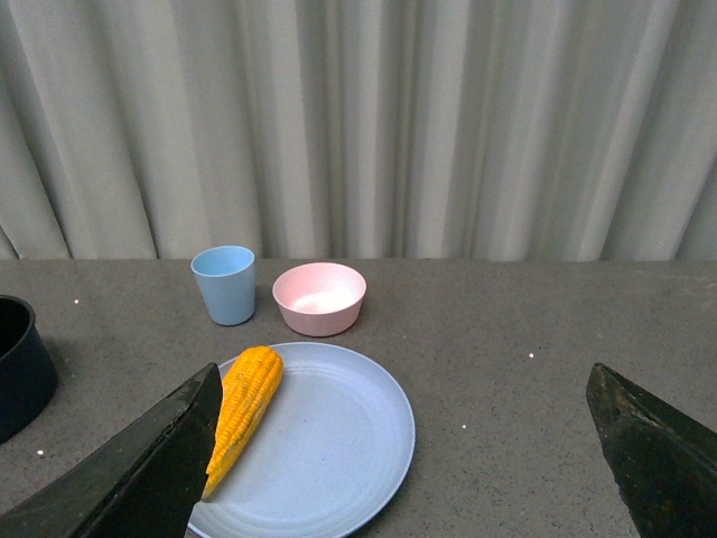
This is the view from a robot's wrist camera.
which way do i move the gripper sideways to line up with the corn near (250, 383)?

left

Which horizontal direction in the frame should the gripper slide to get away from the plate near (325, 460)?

right

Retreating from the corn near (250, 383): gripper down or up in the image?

up

